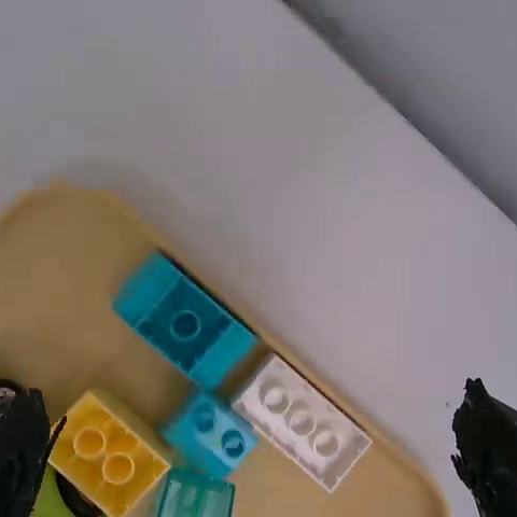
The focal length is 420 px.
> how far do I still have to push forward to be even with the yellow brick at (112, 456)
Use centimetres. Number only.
5.4
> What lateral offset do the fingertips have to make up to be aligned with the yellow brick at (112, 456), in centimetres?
left: 5.9
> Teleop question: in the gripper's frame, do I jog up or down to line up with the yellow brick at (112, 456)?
down
